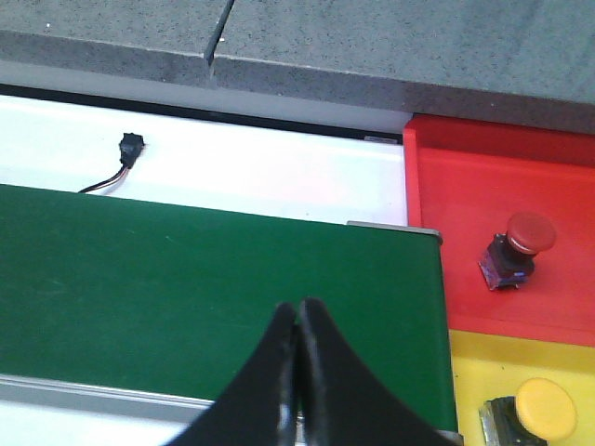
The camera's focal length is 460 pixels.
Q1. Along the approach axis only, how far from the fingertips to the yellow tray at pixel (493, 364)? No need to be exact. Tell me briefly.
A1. 0.22m in the pointing direction.

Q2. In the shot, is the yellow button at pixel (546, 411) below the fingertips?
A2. Yes.

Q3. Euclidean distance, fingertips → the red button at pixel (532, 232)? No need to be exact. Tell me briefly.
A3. Estimated at 0.32m.

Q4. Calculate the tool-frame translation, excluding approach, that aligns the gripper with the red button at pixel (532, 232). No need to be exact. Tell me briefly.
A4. Move the gripper 0.19m right and 0.07m down.

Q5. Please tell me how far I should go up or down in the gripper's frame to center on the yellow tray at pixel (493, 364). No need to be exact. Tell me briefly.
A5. Go 0.18m down.

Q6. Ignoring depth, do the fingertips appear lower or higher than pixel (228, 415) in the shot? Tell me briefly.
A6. In the shot, the fingertips appear higher than pixel (228, 415).

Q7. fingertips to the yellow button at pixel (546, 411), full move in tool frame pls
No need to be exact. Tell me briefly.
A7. Should be 0.15m right, 0.15m down and 0.13m forward.

